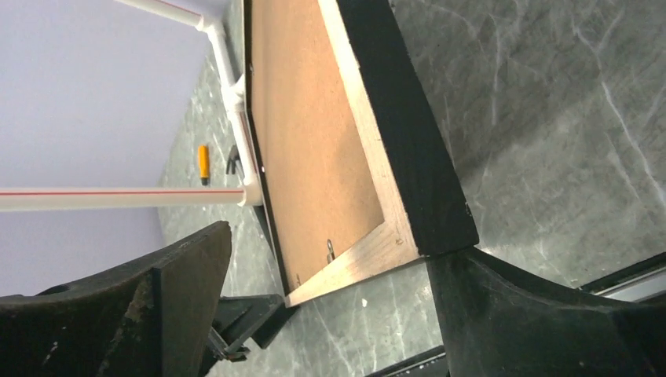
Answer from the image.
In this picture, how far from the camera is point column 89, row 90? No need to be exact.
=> 0.72 m.
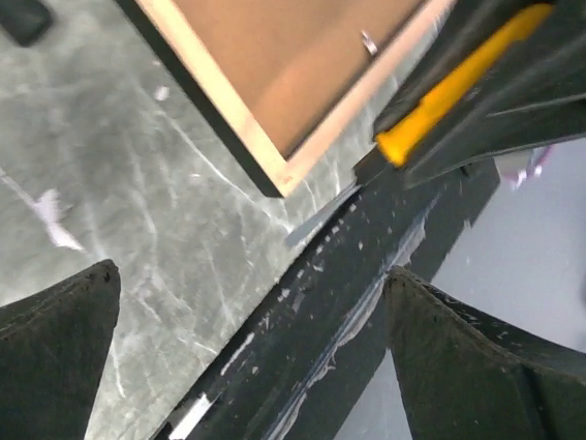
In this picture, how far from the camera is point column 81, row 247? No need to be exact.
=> 0.21 m.
